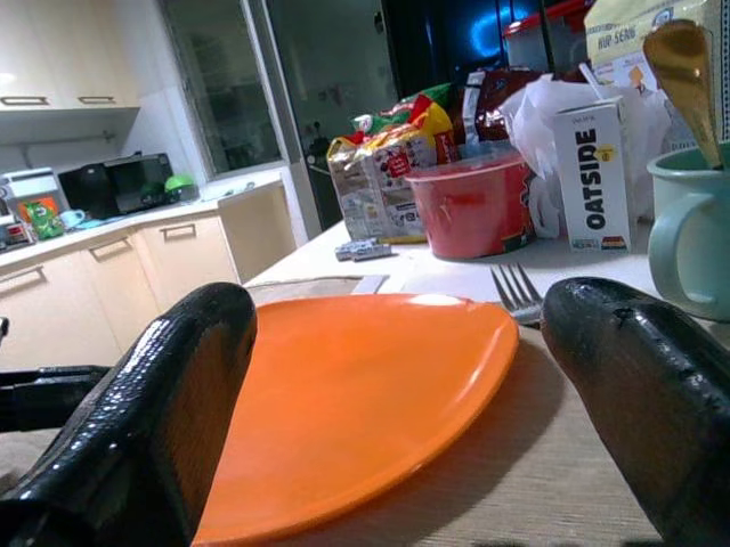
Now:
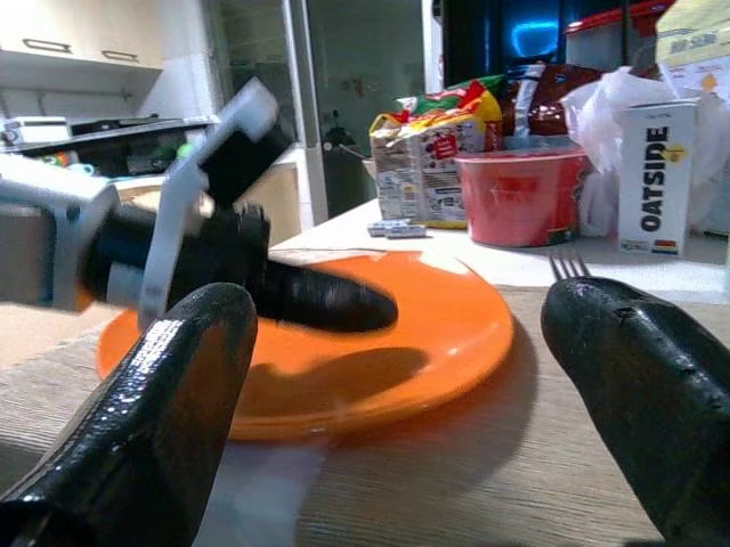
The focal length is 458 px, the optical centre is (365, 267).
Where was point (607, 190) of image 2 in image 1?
[552, 193]
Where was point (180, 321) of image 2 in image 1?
on the gripper
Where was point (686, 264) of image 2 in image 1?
[635, 259]
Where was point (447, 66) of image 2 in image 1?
[398, 80]
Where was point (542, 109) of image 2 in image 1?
[488, 115]
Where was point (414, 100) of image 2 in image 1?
[369, 118]
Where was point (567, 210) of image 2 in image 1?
[518, 216]
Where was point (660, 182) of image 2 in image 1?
[597, 182]
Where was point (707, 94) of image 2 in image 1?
[633, 88]
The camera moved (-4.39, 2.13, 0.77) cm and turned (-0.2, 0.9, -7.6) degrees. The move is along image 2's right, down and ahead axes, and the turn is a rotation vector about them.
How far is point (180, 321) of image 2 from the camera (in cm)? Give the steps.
Match in image 1: it moves with the camera, so can't triangulate
Estimated depth: about 7.4 cm
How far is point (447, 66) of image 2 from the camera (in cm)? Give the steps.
Match in image 1: (398, 80)
Lens distortion: small
Without the rotation = (398, 80) rotated by (0.2, -0.9, 7.6) degrees = (415, 84)
Parallax in x = 415 - 447 = -32 px
Pixels from centre = 415 - 365 = 50 px
Depth = (focal length * move right - pixels from centre * move ahead) / parallax = (458 * (-4.39) - 50 * 0.77) / (-32) = (-2010.62 - 38.5) / (-32) = -2049.12 / (-32) = 64.0 cm
